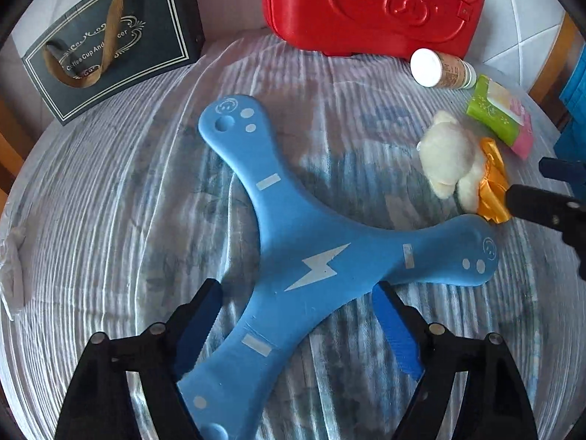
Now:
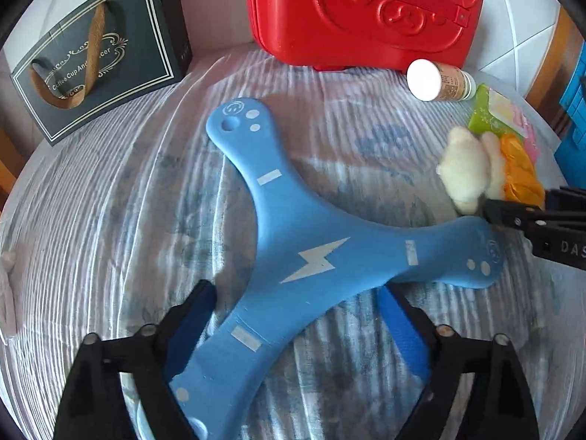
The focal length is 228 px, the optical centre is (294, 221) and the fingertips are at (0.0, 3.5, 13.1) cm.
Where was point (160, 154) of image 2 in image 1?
[181, 124]
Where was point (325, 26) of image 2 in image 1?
[335, 15]
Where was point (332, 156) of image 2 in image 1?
[339, 128]
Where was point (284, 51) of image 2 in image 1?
[295, 37]
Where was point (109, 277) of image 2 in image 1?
[129, 236]
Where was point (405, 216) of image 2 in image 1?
[401, 183]
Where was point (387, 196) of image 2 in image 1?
[385, 163]
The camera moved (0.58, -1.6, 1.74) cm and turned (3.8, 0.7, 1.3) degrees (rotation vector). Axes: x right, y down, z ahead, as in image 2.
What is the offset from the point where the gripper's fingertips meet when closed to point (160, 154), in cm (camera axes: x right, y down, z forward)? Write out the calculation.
Same point in image 1: (181, 124)
Lens distortion: too large to triangulate
Depth by eye ≈ 15.8 cm
Right of the camera ≈ -11.0 cm
Down from the camera ≈ -5.5 cm
From the fingertips = (right, down, depth) − fingertips = (-11.0, -5.5, 15.8) − (0.0, 3.5, 13.1) = (-11.0, -9.0, 2.7) cm
Between the fingers? no
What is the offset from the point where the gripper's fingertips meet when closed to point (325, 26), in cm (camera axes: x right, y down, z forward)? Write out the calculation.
Same point in image 1: (335, 15)
Lens distortion: too large to triangulate
Depth by eye ≈ 15.7 cm
Right of the camera ≈ 3.0 cm
Down from the camera ≈ -18.6 cm
From the fingertips = (right, down, depth) − fingertips = (3.0, -18.6, 15.7) − (0.0, 3.5, 13.1) = (3.0, -22.1, 2.6) cm
Between the fingers? no
